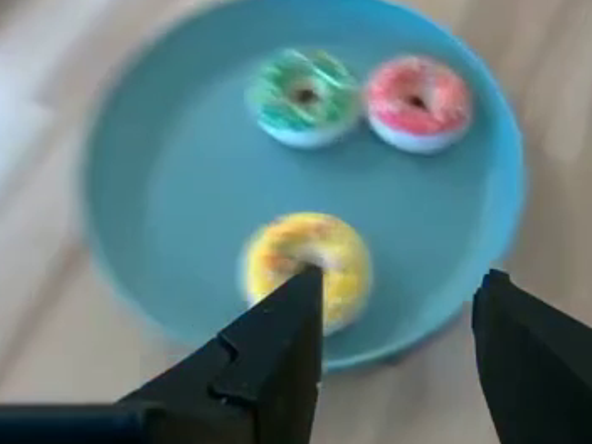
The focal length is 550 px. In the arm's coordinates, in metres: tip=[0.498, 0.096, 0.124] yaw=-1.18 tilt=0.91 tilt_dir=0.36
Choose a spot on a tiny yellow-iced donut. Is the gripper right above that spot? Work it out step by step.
Tiny yellow-iced donut: pixel (305, 239)
Going straight down, the gripper lands at: (376, 415)
Offset right in the picture ~ -0.029 m
Offset up in the picture ~ 0.061 m
Picture right, in the arm's axes = (cos(yaw), sin(yaw)) = (cos(-1.18), sin(-1.18)) = (0.381, -0.925)
Picture up, in the arm's axes = (-sin(yaw), cos(yaw)) = (0.925, 0.381)
Move = offset right * picture right + offset up * picture up = -0.029 * (0.381, -0.925) + 0.061 * (0.925, 0.381) = (0.045, 0.050) m
New position = tip + move = (0.498, 0.096) + (0.045, 0.050) = (0.543, 0.146) m
Distance to move = sqrt(0.045**2 + 0.050**2) = 0.067 m
Lined up (within 0.02 m)? 0.067 >= 0.02, so no
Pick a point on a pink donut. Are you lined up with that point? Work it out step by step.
Pink donut: pixel (416, 91)
Going straight down, the gripper lands at: (376, 415)
Offset right in the picture ~ 0.019 m
Offset up in the picture ~ 0.138 m
Picture right, in the arm's axes = (cos(yaw), sin(yaw)) = (cos(-1.18), sin(-1.18)) = (0.381, -0.925)
Picture up, in the arm's axes = (-sin(yaw), cos(yaw)) = (0.925, 0.381)
Move = offset right * picture right + offset up * picture up = 0.019 * (0.381, -0.925) + 0.138 * (0.925, 0.381) = (0.135, 0.035) m
New position = tip + move = (0.498, 0.096) + (0.135, 0.035) = (0.633, 0.131) m
Distance to move = sqrt(0.135**2 + 0.035**2) = 0.139 m
Lined up (within 0.02 m)? 0.139 >= 0.02, so no
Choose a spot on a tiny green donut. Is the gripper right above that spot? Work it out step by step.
Tiny green donut: pixel (305, 88)
Going straight down, the gripper lands at: (376, 415)
Offset right in the picture ~ -0.033 m
Offset up in the picture ~ 0.139 m
Picture right, in the arm's axes = (cos(yaw), sin(yaw)) = (cos(-1.18), sin(-1.18)) = (0.381, -0.925)
Picture up, in the arm's axes = (-sin(yaw), cos(yaw)) = (0.925, 0.381)
Move = offset right * picture right + offset up * picture up = -0.033 * (0.381, -0.925) + 0.139 * (0.925, 0.381) = (0.116, 0.083) m
New position = tip + move = (0.498, 0.096) + (0.116, 0.083) = (0.614, 0.179) m
Distance to move = sqrt(0.116**2 + 0.083**2) = 0.143 m
Lined up (within 0.02 m)? 0.143 >= 0.02, so no
